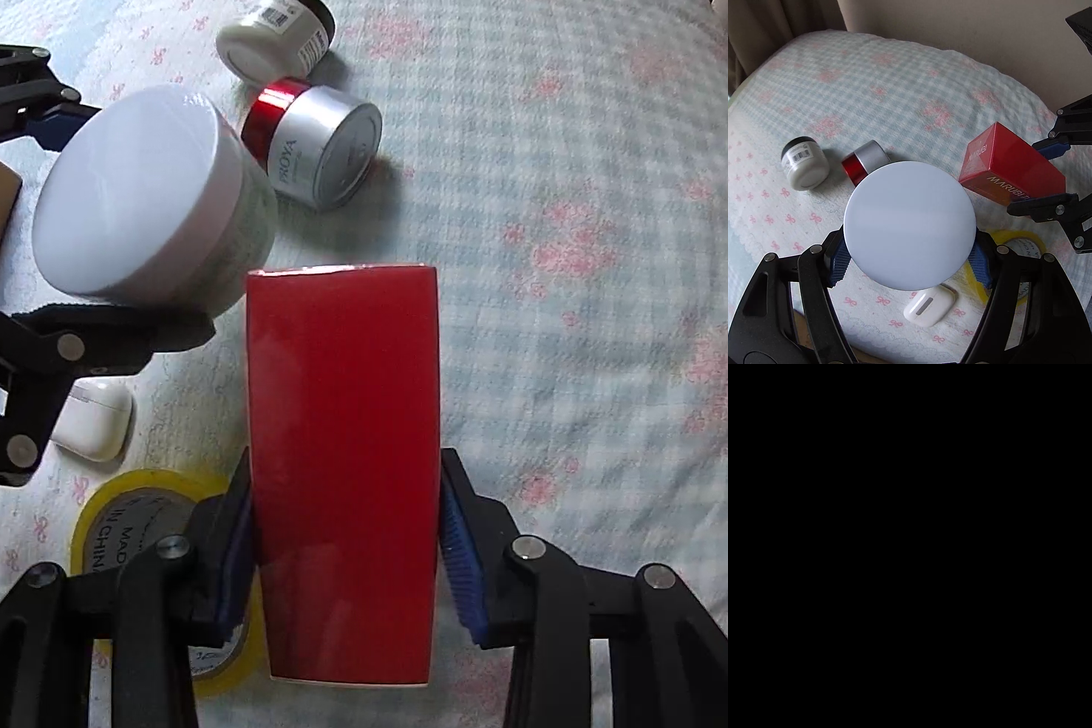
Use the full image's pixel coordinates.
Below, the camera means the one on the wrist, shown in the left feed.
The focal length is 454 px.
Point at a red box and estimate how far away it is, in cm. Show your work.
Pixel: (343, 470)
Endpoints: (251, 477), (439, 473)
Size in pixels = √((439 - 251)² + (477 - 473)²) = 188 px
Real size ≈ 4.1 cm
Depth = focal length · real size / size in pixels = 454 · 4.1 / 188 = 9.9 cm
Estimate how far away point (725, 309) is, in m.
0.170
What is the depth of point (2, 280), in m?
0.246
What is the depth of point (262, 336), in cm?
9.8
